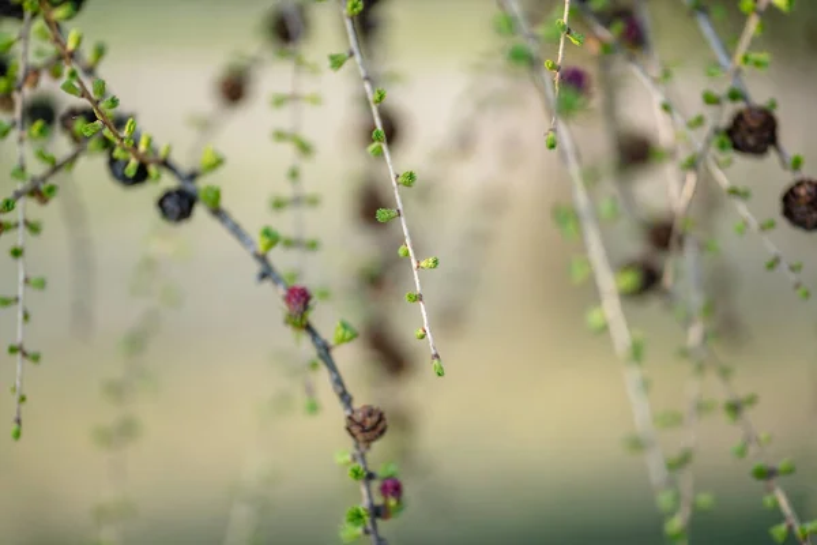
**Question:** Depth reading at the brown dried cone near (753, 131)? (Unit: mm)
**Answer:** 641 mm

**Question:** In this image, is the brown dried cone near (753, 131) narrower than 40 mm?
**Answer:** yes

